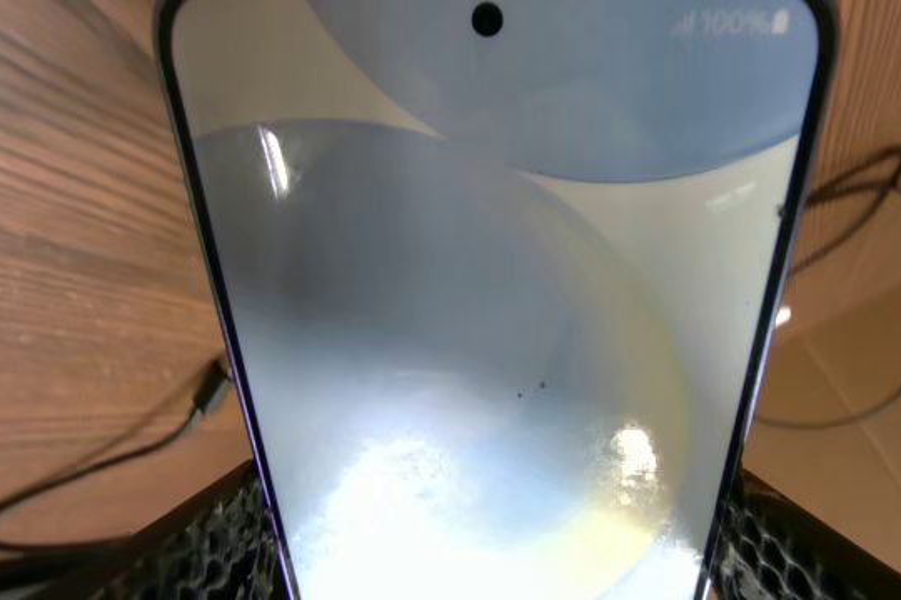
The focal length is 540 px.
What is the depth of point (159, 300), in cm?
17.7
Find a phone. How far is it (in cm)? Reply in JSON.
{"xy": [498, 175], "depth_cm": 6.6}
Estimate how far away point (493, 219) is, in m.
0.068
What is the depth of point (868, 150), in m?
0.306
